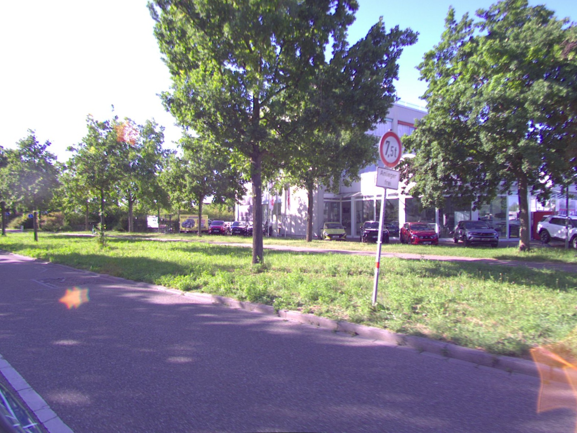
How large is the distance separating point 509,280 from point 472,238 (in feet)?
44.2

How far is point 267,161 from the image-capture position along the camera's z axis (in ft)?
40.8

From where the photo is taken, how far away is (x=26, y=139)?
25.4 metres

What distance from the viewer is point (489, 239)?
816 inches

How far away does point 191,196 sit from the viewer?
93.9 feet

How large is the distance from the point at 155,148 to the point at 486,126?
32.0 meters

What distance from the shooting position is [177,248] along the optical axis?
1921cm

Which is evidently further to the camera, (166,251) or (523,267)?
(166,251)

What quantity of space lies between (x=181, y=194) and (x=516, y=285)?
2694cm

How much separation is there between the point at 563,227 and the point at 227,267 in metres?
20.1

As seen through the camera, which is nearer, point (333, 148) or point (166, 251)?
point (333, 148)

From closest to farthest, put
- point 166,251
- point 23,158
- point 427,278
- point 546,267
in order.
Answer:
1. point 427,278
2. point 546,267
3. point 166,251
4. point 23,158

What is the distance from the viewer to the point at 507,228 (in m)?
25.6

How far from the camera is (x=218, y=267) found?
10.9 m

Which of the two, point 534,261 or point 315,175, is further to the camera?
point 315,175

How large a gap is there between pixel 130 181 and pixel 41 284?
39.3ft

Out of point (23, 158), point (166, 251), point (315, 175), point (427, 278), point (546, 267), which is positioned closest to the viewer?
point (427, 278)

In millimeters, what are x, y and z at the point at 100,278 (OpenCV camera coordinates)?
(-5604, 1795, 10695)

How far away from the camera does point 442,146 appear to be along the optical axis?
13.9 m

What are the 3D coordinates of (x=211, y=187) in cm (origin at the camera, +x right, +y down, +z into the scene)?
(-610, -226, 2834)

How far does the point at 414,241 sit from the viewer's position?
22.5 metres

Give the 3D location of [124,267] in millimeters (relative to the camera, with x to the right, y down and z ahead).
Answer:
(-5415, 1640, 11868)

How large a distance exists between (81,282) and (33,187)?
18892mm
